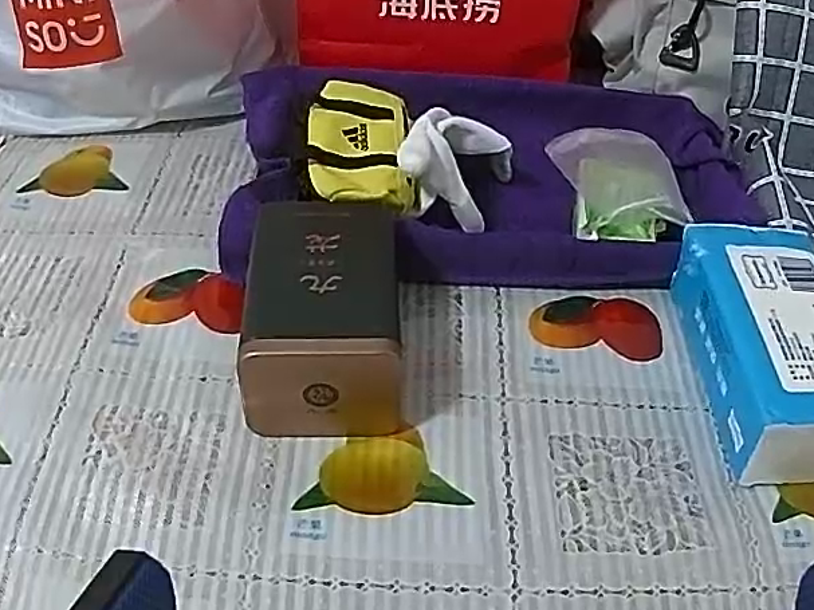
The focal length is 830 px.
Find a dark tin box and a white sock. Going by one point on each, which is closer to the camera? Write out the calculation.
Dark tin box: at (319, 319), depth ≈ 39.6 cm
White sock: at (431, 144), depth ≈ 50.3 cm
Compare the depths: 39.6 < 50.3
Answer: dark tin box
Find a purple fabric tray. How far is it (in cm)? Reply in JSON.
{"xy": [500, 252], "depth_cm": 50.0}
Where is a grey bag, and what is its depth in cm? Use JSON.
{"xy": [668, 8], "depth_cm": 63.9}
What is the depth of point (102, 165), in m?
0.567
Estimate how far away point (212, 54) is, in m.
0.575
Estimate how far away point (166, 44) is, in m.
0.539
